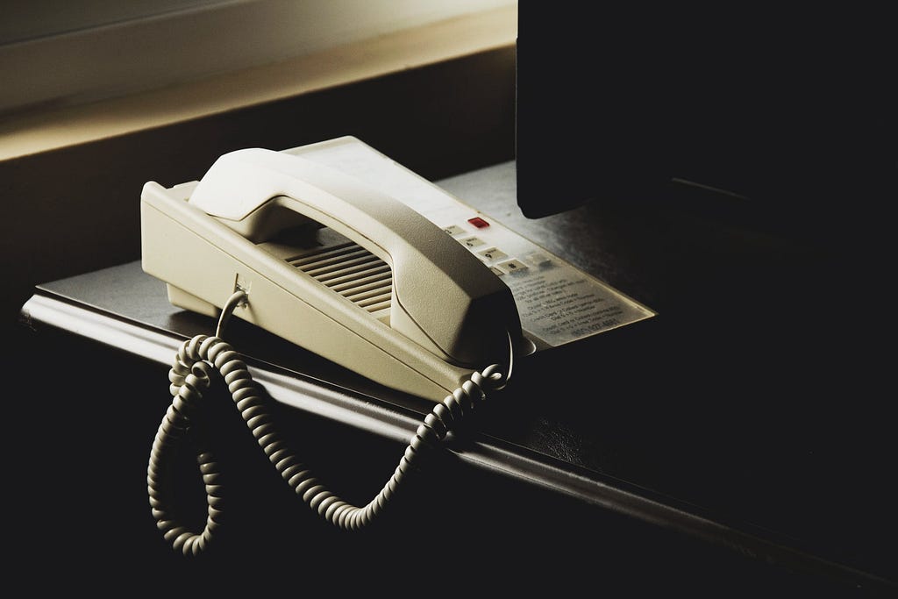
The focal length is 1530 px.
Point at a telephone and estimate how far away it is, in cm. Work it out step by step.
Pixel: (348, 298)
Edge pixels: (173, 302), (646, 309)
Size in the image = √((646 − 173)² + (309 − 302)²) = 473 px
Actual size ≈ 24.9 cm
Depth = focal length × actual size ÷ size in the image = 1530 × 24.9 ÷ 473 = 80.5 cm
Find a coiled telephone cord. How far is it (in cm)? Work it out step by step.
Pixel: (270, 442)
Edge pixels: (152, 447), (508, 380)
Size in the image = √((508 − 152)² + (447 − 380)²) = 362 px
Actual size ≈ 18.6 cm
Depth = focal length × actual size ÷ size in the image = 1530 × 18.6 ÷ 362 = 78.6 cm
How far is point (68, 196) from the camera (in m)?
1.018
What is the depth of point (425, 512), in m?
0.752
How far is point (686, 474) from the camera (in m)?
0.711
